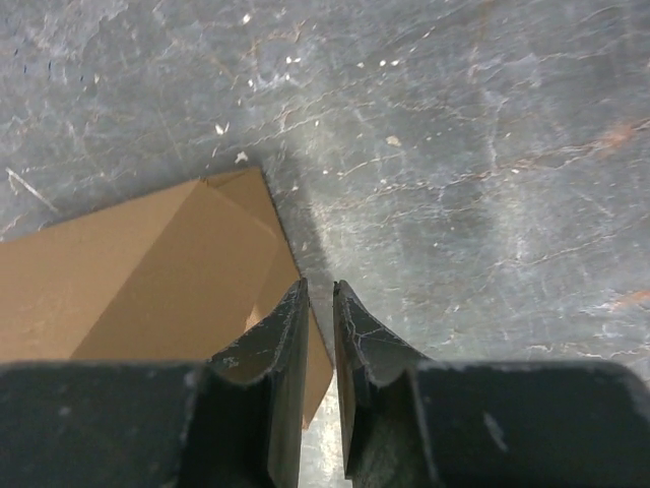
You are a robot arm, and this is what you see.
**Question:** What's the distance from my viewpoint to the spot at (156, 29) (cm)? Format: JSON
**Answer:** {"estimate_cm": 27.4}

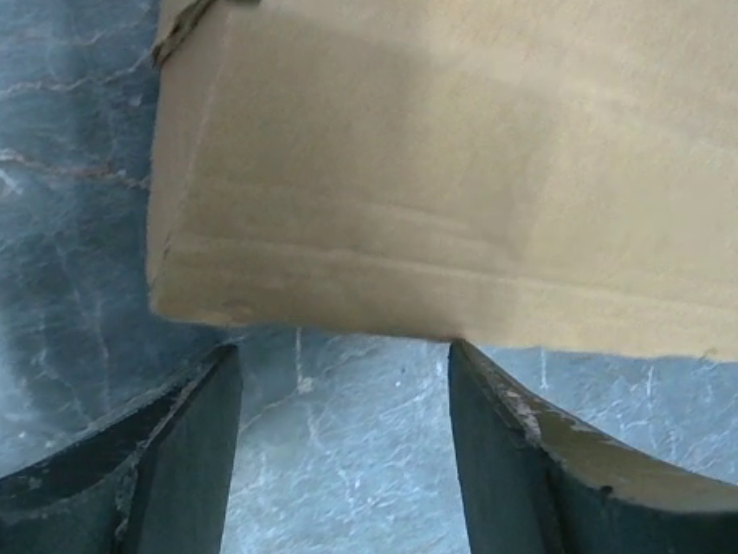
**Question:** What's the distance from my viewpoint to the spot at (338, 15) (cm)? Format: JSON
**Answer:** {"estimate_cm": 9.9}

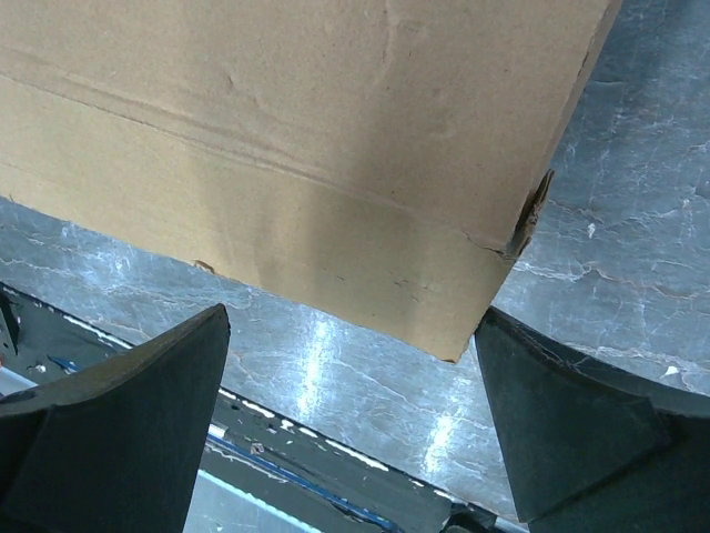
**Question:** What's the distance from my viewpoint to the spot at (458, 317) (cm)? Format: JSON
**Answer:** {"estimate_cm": 13.0}

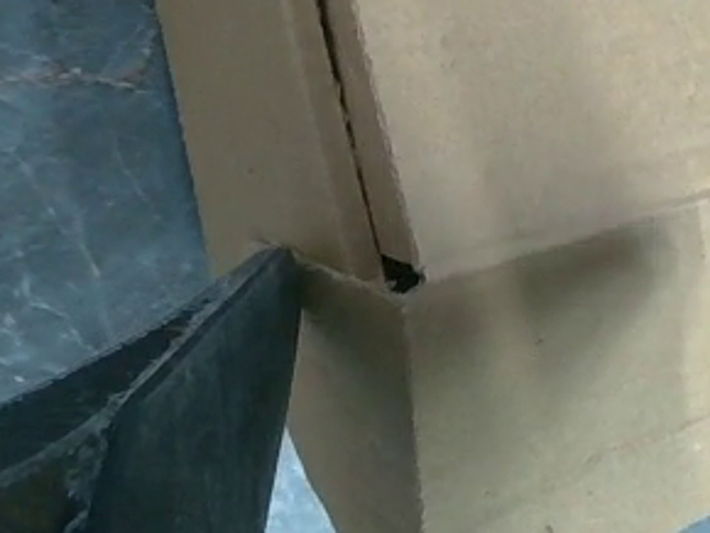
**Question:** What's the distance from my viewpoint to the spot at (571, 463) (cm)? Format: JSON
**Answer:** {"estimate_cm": 15.0}

